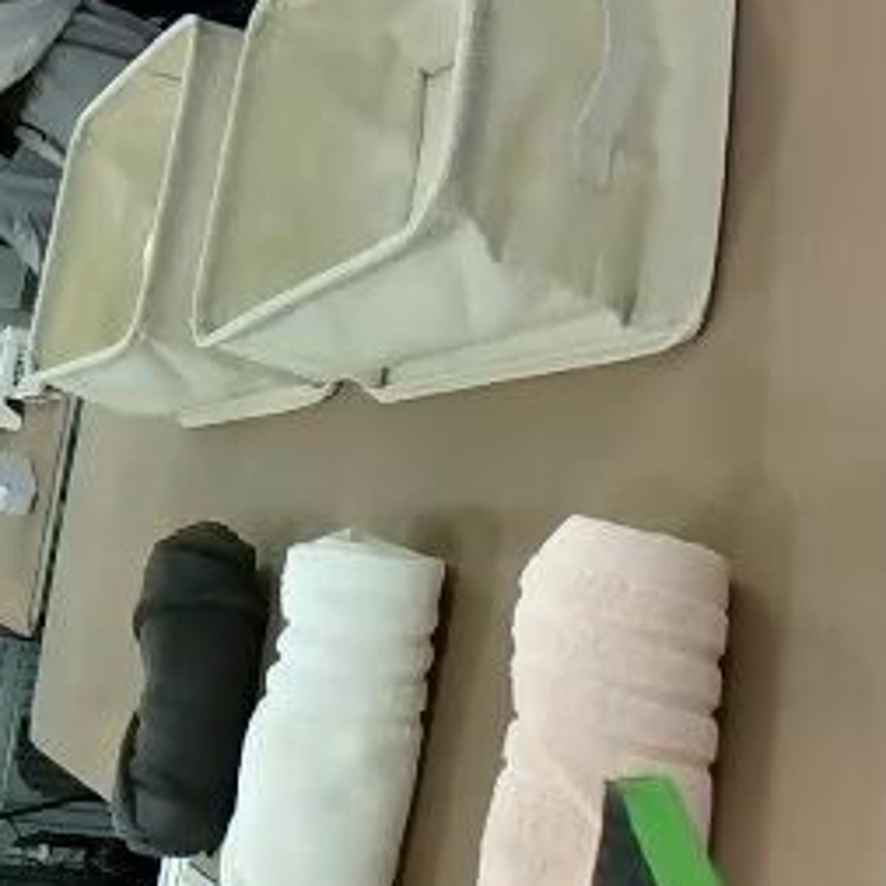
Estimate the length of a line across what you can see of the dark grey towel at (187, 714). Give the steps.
Actual span ≈ 20.9 cm
Edge pixels: (168, 852), (215, 523)
Apparent span = √((215 − 168)² + (852 − 523)²) = 332 px
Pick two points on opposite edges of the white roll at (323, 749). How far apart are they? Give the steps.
Actual span ≈ 8.1 cm
Edge pixels: (250, 734), (415, 769)
Apparent span = √((415 − 250)² + (769 − 734)²) = 169 px
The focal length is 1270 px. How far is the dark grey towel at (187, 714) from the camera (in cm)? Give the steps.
Distance from the camera = focal length × actual span ÷ apparent span = 1270 × 20.9 ÷ 332 = 79.9 cm
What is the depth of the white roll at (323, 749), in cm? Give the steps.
Distance from the camera = focal length × actual span ÷ apparent span = 1270 × 8.1 ÷ 169 = 60.9 cm
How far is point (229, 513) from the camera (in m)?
0.91
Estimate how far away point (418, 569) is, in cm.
60.1
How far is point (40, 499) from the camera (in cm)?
218.5
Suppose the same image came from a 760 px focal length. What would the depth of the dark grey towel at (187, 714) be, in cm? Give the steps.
Distance from the camera = focal length × actual span ÷ apparent span = 760 × 20.9 ÷ 332 = 47.8 cm
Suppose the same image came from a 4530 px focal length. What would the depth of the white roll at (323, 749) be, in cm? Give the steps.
Distance from the camera = focal length × actual span ÷ apparent span = 4530 × 8.1 ÷ 169 = 217.1 cm
